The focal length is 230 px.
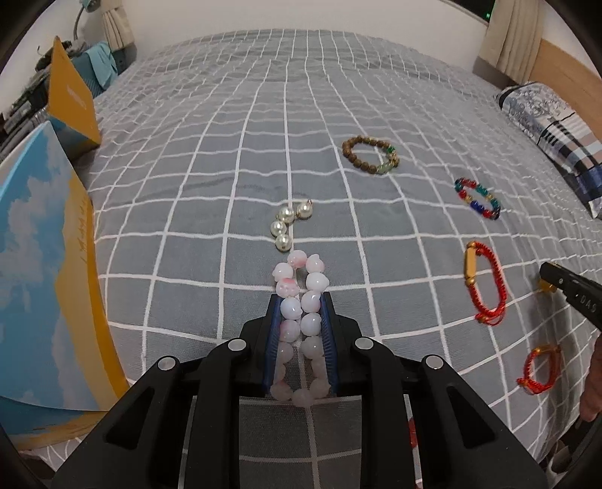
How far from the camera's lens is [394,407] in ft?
0.150

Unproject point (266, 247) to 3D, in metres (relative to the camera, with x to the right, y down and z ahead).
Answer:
(-0.023, 0.000, 0.160)

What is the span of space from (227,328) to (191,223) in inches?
3.35

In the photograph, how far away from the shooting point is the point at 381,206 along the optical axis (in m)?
0.183

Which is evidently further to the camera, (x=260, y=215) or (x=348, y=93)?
(x=348, y=93)

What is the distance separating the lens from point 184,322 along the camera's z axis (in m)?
0.125

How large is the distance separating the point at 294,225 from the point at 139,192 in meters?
0.155

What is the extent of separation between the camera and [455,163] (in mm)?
241

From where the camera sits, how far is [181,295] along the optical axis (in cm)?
13.4

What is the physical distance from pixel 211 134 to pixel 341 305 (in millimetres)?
233

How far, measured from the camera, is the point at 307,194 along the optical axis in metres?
0.188

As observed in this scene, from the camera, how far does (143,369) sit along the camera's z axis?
0.103 metres

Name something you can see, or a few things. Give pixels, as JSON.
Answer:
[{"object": "mustard-yellow box", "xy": [73, 98]}, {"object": "mustard-yellow band", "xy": [80, 295]}, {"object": "pale pink-and-white beaded bracelet", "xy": [301, 324]}, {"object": "small red cord bracelet", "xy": [538, 369]}]

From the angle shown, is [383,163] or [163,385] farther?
[383,163]

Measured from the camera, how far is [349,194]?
188 mm

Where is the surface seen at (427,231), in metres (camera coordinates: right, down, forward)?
(0.107, -0.013, 0.172)

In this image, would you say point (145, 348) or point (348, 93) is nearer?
point (145, 348)

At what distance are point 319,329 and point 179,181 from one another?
0.581ft
